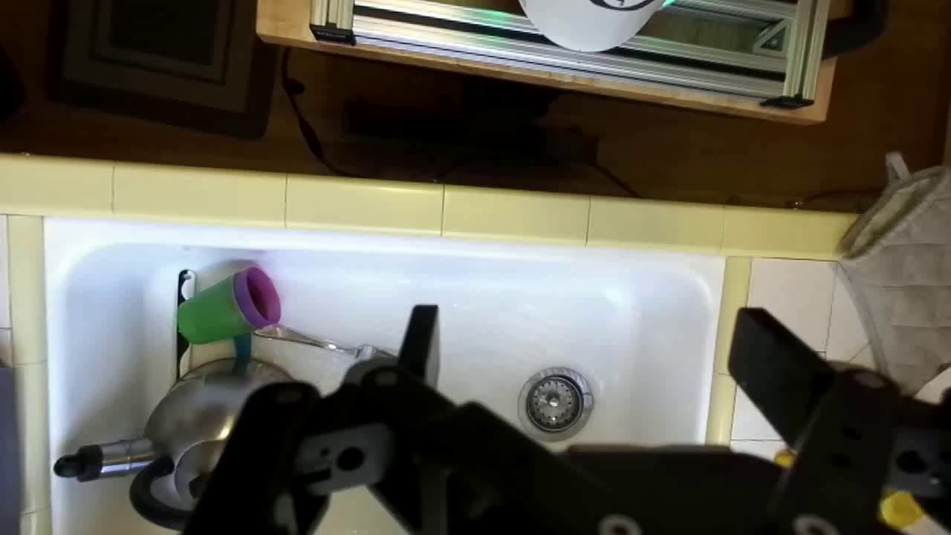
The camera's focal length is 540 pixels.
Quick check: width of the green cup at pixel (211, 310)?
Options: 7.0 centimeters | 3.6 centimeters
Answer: 7.0 centimeters
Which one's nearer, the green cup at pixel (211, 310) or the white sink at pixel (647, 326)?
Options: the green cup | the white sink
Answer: the green cup
